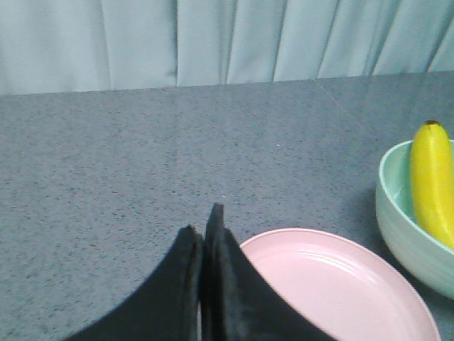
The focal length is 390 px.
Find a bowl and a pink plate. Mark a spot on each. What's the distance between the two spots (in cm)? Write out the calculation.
Bowl: pixel (432, 262), depth ≈ 34.1 cm
Pink plate: pixel (334, 280), depth ≈ 39.5 cm
Offset in the image plane ≈ 7.4 cm
Depth offset = 39.5 - 34.1 = 5.4 cm
Distance = √(offset in the image plane² + depth offset²) = √(7.4² + 5.4²) = 9.2 cm
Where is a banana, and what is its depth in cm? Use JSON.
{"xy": [432, 161], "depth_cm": 41.3}
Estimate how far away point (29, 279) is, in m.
0.387
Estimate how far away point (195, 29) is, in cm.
66.0
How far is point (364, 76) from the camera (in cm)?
80.8
